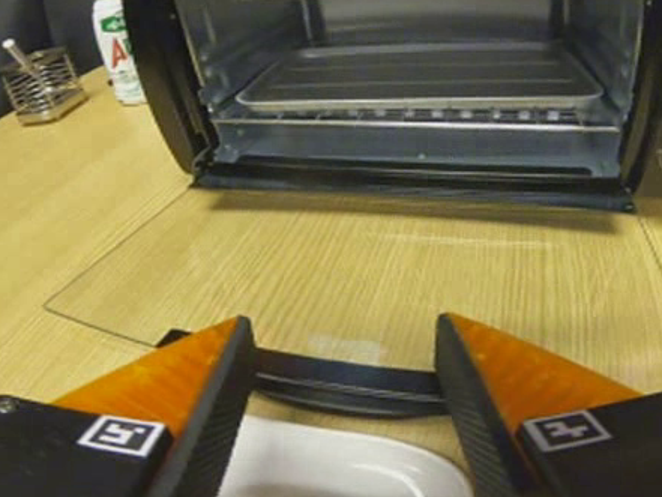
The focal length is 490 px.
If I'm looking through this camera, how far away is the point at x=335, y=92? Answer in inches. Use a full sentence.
The range from the camera to the point at x=335, y=92 is 12.3 inches.
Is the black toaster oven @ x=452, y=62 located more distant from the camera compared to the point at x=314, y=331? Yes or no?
Yes
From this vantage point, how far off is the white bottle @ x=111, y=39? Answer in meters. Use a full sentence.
The depth of the white bottle @ x=111, y=39 is 0.504 meters.
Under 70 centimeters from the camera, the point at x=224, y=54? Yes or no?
Yes
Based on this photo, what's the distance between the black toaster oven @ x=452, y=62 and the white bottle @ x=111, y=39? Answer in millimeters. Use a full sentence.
In the real scene, the black toaster oven @ x=452, y=62 and the white bottle @ x=111, y=39 are separated by 416 millimeters, point to point.
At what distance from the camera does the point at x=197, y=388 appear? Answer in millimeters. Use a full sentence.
The distance from the camera to the point at x=197, y=388 is 113 millimeters.
